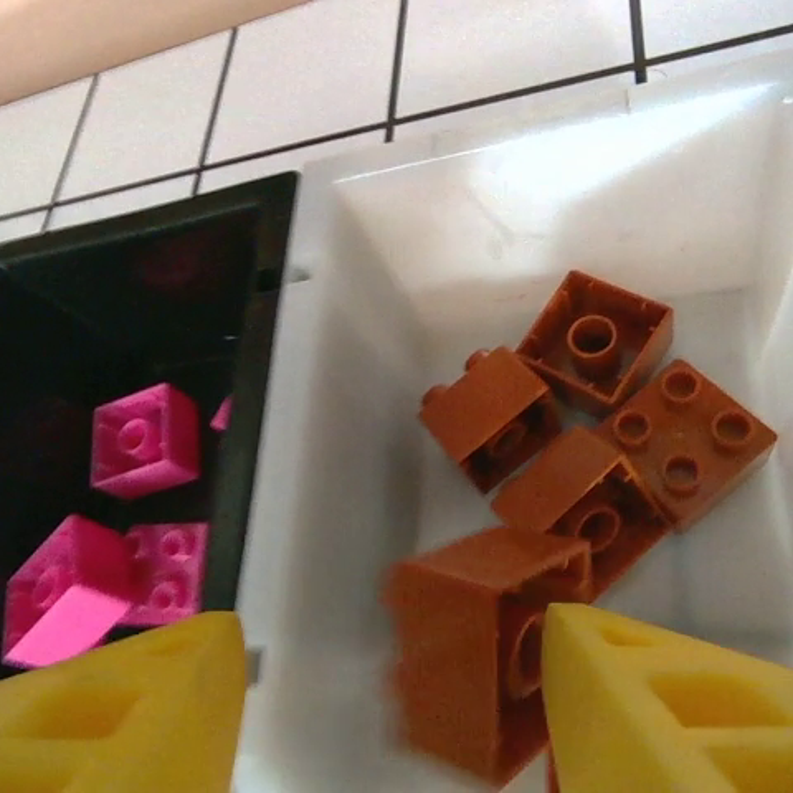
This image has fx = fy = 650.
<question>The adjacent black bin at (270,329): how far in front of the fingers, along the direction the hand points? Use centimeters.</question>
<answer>8 centimeters</answer>
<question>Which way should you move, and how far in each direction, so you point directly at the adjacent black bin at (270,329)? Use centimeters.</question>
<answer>3 centimeters left / 2 centimeters up</answer>
